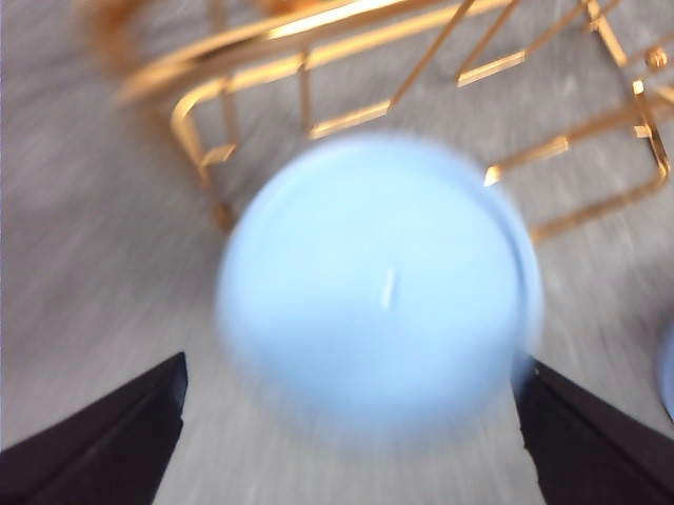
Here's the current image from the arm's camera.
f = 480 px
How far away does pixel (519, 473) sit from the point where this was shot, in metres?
0.243
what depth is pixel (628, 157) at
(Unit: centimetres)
26.5
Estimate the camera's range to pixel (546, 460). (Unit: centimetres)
10.7
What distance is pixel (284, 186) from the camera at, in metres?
0.120
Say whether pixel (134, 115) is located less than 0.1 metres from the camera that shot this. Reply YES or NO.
NO
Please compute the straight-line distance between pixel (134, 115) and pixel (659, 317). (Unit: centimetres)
29.0
